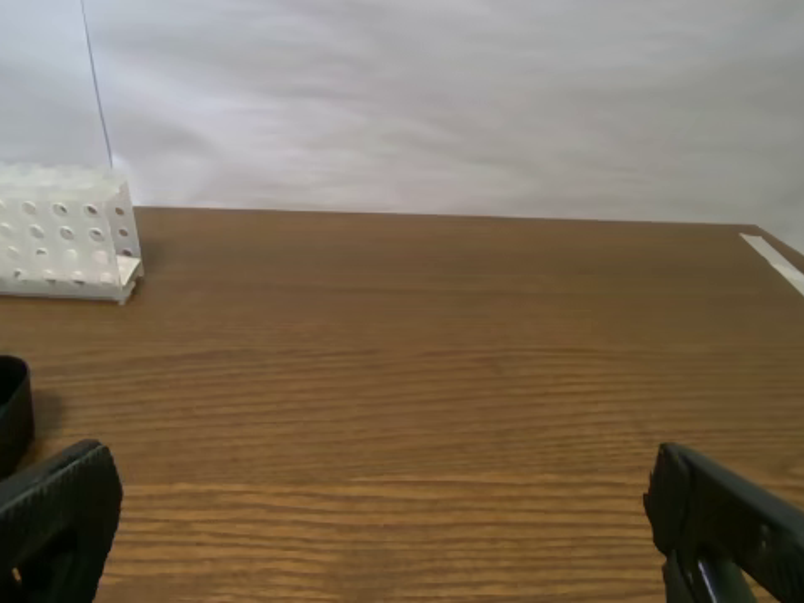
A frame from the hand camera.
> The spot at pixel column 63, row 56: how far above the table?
15.1 cm
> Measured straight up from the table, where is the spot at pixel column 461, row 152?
7.6 cm
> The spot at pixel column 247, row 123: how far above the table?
9.6 cm
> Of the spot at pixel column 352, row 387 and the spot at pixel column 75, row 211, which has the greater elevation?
The spot at pixel column 75, row 211
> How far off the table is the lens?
24.8 cm
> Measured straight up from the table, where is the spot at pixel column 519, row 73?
16.2 cm
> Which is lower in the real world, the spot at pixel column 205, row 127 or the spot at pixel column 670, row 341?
The spot at pixel column 670, row 341
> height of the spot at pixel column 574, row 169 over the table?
6.4 cm
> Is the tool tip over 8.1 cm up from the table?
Yes
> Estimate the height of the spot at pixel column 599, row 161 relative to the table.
7.5 cm
